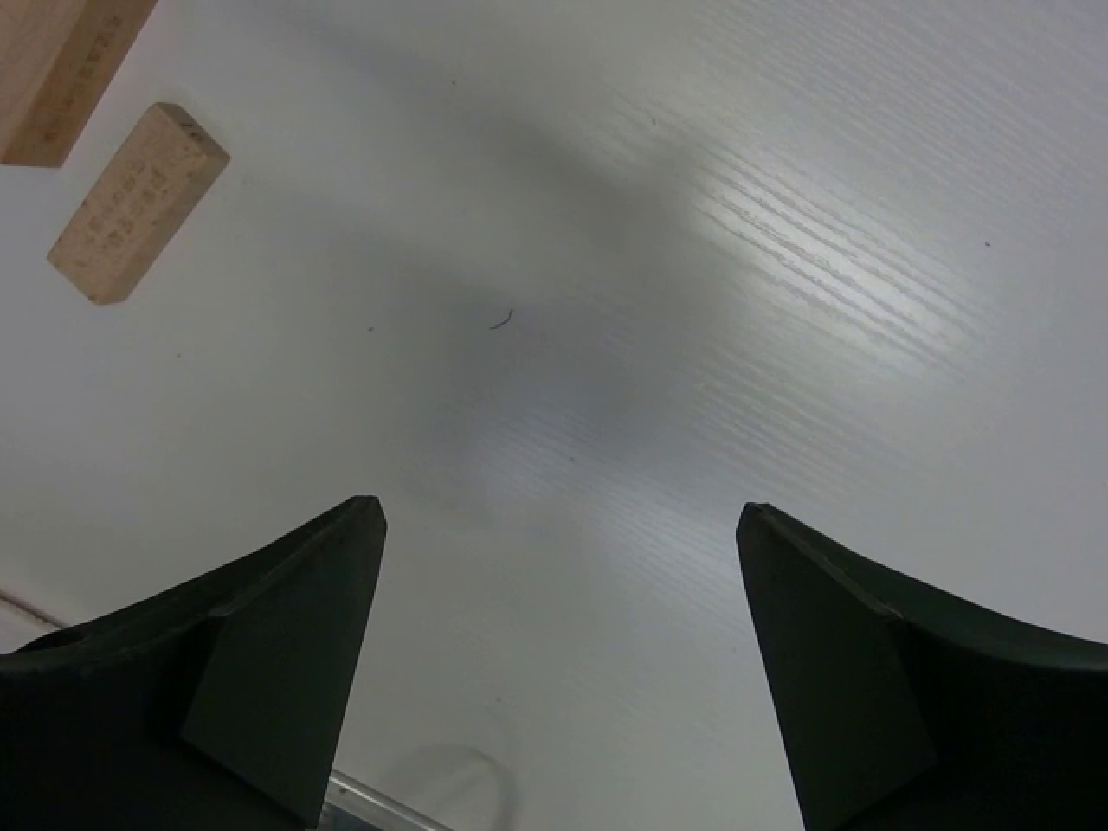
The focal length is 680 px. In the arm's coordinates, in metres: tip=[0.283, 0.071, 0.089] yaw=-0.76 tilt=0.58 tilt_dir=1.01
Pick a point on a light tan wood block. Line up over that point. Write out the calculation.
Light tan wood block: at (167, 163)
Going straight down, the gripper lands at: (595, 401)
Error right in the picture ≈ -0.145 m
Error up in the picture ≈ 0.084 m
Picture right, in the arm's axes = (cos(yaw), sin(yaw)) = (cos(-0.76), sin(-0.76)) = (0.725, -0.689)
Picture up, in the arm's axes = (-sin(yaw), cos(yaw)) = (0.689, 0.725)
Move = error right × picture right + error up × picture up = -0.145 × (0.725, -0.689) + 0.084 × (0.689, 0.725) = (-0.047, 0.161) m
New position = tip + move = (0.283, 0.071) + (-0.047, 0.161) = (0.236, 0.232) m
Distance to move = √((-0.047)² + 0.161²) = 0.168 m
Lined up to begin with (within 0.02 m)? 0.168 ≥ 0.02, so no
